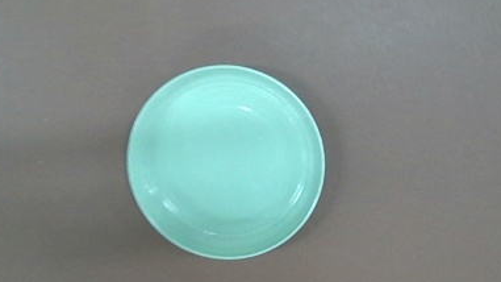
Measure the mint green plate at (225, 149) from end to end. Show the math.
Physical span ≈ 19.9 cm
Edges: (128, 162), (324, 162)
Span in pixels = 324 - 128 = 196 px
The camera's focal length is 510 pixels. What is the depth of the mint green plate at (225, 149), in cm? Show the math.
Depth = focal length × physical span / span in pixels = 510 × 19.9 / 196 = 51.8 cm
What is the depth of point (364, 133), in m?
0.53
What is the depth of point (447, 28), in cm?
49.8
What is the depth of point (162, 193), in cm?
53.9
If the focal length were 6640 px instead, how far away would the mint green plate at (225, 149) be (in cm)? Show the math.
Depth = focal length × physical span / span in pixels = 6640 × 19.9 / 196 = 674.2 cm
